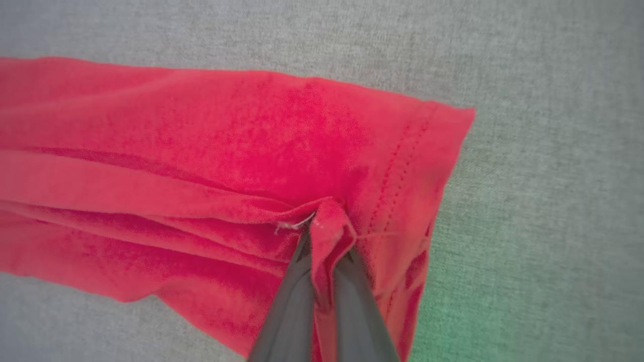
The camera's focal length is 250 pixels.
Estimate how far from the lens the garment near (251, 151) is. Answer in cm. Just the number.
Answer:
10.5
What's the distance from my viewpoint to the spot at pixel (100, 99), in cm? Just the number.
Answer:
11.6
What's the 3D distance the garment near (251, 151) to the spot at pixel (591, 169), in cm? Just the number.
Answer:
13.4
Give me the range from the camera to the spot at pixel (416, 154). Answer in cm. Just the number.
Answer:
9.1
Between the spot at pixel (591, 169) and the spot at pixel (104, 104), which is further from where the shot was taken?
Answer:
spot at pixel (104, 104)
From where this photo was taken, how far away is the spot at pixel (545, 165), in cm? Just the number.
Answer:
9.3
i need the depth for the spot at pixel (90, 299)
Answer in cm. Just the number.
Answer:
12.8
